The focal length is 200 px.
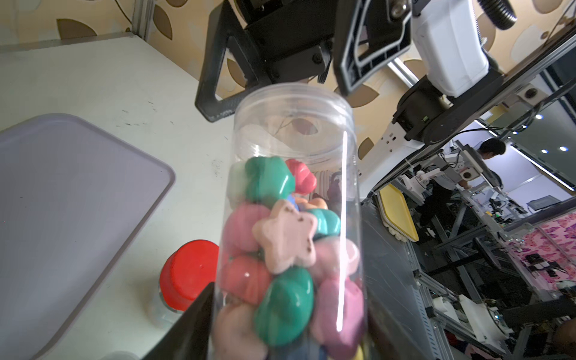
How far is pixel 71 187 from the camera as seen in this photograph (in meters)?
0.31

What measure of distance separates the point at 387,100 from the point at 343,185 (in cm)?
73.0

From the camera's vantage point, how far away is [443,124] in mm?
350

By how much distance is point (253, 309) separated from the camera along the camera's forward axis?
0.227ft

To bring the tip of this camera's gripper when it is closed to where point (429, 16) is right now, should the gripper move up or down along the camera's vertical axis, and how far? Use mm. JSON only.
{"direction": "up", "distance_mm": 225}

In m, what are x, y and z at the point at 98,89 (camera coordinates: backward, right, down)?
(-0.435, -0.409, -0.183)

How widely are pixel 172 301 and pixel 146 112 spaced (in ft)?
1.40

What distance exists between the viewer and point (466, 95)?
0.32m

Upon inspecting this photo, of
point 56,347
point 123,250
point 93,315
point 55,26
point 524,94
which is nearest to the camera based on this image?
point 56,347

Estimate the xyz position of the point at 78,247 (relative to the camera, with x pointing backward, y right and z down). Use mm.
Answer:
(-273, -284, 87)

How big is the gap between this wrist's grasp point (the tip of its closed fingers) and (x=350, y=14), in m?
0.13

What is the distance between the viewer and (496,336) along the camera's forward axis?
71.0cm

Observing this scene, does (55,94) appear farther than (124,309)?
Yes

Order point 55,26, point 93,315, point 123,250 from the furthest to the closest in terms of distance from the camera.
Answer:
point 55,26 > point 123,250 > point 93,315

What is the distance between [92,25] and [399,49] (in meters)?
0.76

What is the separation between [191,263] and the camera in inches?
8.91

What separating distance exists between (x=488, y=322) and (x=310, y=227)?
1.08 metres

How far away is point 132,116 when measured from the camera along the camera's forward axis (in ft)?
1.46

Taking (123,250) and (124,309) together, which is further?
(123,250)

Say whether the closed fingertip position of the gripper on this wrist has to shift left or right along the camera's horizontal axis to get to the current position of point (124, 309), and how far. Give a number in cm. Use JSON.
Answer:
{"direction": "left", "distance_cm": 21.6}

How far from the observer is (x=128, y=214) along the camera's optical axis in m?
0.33

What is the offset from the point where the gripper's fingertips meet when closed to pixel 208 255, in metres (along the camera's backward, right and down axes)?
(-0.147, -0.095, 0.035)

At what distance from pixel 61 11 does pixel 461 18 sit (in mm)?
755

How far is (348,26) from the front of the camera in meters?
0.10

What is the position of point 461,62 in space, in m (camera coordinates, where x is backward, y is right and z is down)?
(-0.284, 0.246, -0.155)

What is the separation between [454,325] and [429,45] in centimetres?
84.1

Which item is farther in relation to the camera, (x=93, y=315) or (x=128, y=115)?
(x=128, y=115)
